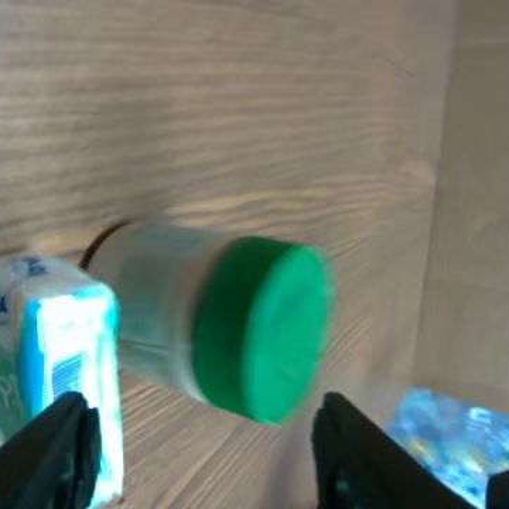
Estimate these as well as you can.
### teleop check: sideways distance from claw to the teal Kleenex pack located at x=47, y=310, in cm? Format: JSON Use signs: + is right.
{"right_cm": -3.8}

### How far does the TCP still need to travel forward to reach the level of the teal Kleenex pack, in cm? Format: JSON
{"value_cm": 3.4}

